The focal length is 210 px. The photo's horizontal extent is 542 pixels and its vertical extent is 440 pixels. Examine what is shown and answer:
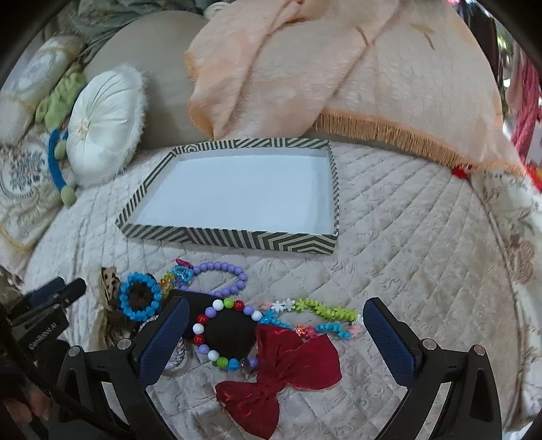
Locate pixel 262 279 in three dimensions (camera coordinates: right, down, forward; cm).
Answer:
(-1.1, 4.3, 22.5)

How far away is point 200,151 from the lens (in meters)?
0.391

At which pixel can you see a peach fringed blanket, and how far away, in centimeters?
(373, 85), 28.4 centimeters

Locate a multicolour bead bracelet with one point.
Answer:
[217, 325]

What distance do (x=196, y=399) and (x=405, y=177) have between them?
0.449 meters

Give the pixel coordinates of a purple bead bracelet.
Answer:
[224, 268]

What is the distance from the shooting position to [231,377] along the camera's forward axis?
15.8 centimetres

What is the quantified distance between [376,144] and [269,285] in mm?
382

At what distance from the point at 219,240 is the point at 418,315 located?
0.245 metres

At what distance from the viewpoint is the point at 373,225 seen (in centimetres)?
25.7

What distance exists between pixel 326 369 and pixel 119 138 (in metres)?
0.611

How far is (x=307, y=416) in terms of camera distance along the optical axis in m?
0.129

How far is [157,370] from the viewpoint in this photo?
6.6 cm

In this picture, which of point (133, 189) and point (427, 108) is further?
point (133, 189)

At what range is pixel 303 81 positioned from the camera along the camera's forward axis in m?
0.315

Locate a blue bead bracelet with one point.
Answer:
[139, 298]

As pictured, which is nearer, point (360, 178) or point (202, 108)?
point (360, 178)

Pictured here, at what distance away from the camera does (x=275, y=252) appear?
246 millimetres

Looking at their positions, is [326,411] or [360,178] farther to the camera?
[360,178]

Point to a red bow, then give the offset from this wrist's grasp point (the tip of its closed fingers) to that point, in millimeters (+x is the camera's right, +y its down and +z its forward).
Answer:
[285,369], offset (9, 66, 15)

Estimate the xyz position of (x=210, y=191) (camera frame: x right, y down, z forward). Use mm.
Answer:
(-101, -80, 326)

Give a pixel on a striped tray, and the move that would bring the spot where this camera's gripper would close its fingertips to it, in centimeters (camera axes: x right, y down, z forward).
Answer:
(237,237), offset (-4.0, -4.0, 10.2)

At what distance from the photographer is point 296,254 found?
0.794ft
